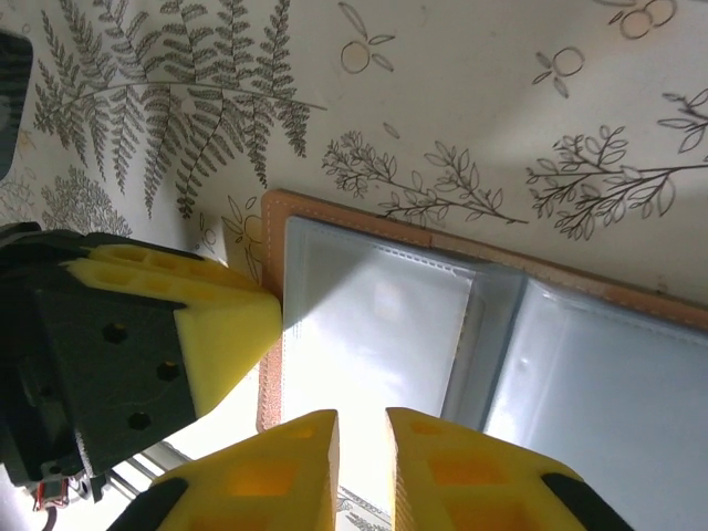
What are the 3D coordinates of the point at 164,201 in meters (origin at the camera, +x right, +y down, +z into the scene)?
(-0.077, -0.025, 0.173)

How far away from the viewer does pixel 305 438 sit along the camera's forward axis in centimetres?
7.7

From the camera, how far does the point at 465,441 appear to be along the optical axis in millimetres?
73

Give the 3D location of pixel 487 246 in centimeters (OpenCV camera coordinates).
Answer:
(3.4, -0.5, 11.2)

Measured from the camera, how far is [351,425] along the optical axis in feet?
0.491

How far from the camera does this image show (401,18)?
0.105m

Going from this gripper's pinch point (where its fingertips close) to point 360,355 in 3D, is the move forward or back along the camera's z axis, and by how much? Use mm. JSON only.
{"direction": "forward", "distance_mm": 41}

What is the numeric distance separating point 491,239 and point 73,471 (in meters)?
0.138

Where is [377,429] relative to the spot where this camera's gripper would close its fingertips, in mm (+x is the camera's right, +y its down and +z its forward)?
(6, 19, 50)

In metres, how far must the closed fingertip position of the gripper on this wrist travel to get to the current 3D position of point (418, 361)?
0.034

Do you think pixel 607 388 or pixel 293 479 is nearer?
pixel 293 479

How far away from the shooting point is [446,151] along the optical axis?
110 millimetres

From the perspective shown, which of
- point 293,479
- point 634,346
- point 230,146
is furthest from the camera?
point 230,146

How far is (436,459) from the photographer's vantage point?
7.0cm

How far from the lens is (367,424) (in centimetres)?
14.4

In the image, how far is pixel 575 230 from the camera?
0.331ft

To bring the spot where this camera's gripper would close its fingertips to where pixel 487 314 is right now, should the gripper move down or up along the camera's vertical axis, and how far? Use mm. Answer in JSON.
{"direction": "up", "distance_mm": 23}

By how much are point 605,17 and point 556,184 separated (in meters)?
0.034

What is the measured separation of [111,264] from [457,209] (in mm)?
103

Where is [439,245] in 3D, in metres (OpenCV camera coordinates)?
(0.022, -0.005, 0.117)

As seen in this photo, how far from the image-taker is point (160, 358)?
0.386ft

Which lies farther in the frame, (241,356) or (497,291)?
(241,356)

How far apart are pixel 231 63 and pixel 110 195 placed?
0.095 metres

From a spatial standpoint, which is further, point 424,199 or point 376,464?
point 376,464

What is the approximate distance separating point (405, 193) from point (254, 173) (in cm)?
5.5

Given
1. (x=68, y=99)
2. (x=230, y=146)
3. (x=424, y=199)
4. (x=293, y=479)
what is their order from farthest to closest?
(x=68, y=99) → (x=230, y=146) → (x=424, y=199) → (x=293, y=479)
